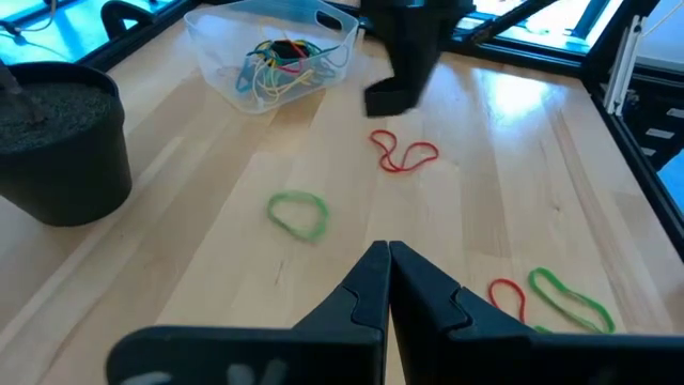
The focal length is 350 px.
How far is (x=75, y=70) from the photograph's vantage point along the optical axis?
29.3 cm

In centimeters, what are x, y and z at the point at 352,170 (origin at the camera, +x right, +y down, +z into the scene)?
(0.8, -2.9, 38.6)

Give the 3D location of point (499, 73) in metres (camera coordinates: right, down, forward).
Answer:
(0.265, -0.211, 0.591)

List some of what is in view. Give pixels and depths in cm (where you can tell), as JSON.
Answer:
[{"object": "bin", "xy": [273, 54], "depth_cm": 46.6}, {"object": "green rubber band", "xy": [297, 212]}]

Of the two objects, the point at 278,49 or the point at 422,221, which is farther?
the point at 278,49

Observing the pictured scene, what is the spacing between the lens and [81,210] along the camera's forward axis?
28.6cm

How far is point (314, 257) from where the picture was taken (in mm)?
306

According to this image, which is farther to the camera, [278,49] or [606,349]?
[278,49]

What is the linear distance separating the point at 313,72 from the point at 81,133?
0.945 ft

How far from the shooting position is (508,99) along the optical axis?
532mm

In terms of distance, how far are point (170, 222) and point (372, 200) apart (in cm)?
19.3

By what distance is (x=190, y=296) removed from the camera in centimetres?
26.8

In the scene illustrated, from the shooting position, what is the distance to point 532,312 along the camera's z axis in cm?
29.3

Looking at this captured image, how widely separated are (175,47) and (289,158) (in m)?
0.301

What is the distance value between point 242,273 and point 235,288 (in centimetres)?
1.4

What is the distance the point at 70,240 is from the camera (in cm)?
28.8

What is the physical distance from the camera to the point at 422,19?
216 millimetres

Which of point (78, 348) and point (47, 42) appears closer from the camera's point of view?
point (78, 348)
